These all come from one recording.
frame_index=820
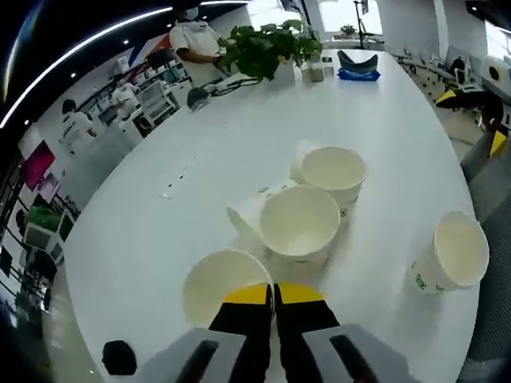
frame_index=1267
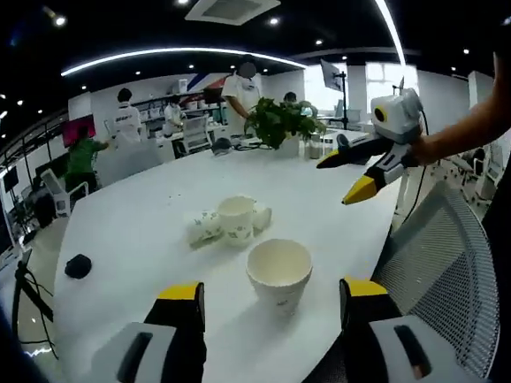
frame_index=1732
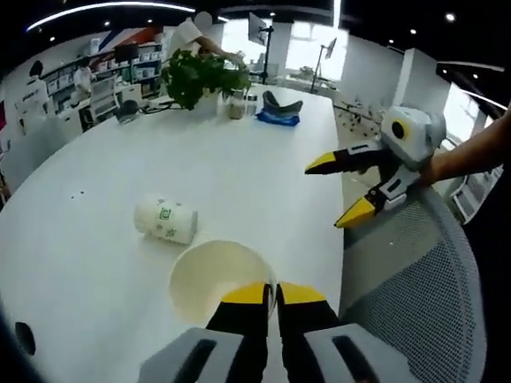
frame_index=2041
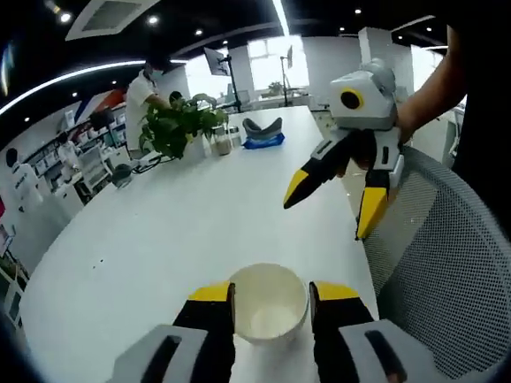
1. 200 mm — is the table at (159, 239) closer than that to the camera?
No.
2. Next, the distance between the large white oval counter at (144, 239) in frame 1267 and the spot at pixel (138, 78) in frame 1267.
5345 mm.
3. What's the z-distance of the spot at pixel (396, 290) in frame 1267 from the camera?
200 mm.
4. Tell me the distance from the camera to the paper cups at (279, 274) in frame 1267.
209 mm.
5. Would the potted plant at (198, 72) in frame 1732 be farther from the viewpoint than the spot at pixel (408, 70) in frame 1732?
No.
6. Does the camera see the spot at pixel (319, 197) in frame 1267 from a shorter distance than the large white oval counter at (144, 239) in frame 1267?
No.
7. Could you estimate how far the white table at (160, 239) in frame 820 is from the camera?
317 mm.
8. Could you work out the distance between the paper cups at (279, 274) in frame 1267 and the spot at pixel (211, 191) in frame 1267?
468 mm.
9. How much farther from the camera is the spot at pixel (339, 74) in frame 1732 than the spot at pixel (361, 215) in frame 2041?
3935 mm.
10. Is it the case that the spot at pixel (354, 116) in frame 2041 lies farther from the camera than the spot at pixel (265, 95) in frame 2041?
No.
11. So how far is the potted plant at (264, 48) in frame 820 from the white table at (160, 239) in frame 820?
639 mm.
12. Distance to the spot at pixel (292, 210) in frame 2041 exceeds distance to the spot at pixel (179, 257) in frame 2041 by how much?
60 mm.
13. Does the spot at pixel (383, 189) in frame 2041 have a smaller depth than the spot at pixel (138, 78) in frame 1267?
Yes.
